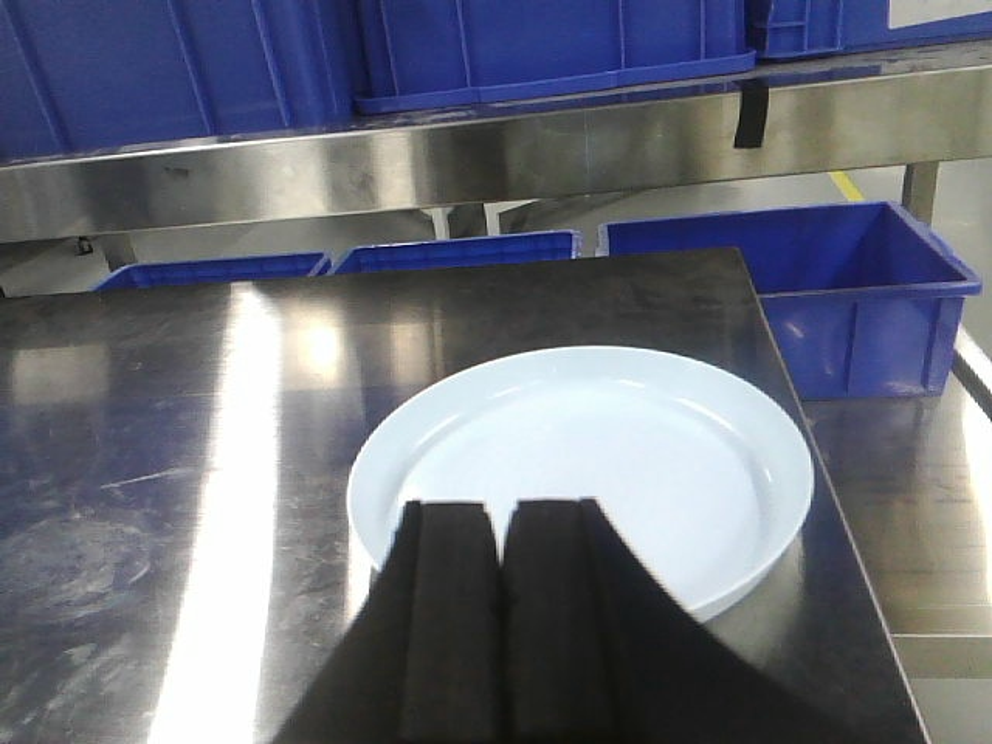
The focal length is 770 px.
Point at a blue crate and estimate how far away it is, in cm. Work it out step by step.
Position in the image: (439, 53)
Opposite edges: (368, 56), (754, 56)
Size in the image = 754 − 368 = 386 px
True size ≈ 33.7 cm
Depth = focal length × true size ÷ size in the image = 770 × 33.7 ÷ 386 = 67.2 cm
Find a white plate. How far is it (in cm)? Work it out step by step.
Position in the image: (698, 465)
Opposite edges: (372, 434), (808, 507)
Size in the image = √((808 − 372)² + (507 − 434)²) = 442 px
True size ≈ 18.3 cm
Depth = focal length × true size ÷ size in the image = 770 × 18.3 ÷ 442 = 31.9 cm
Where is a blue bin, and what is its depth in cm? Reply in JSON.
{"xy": [786, 30], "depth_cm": 65.5}
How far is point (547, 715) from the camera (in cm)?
7.4
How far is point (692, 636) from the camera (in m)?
0.082
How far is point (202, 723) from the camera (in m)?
0.247
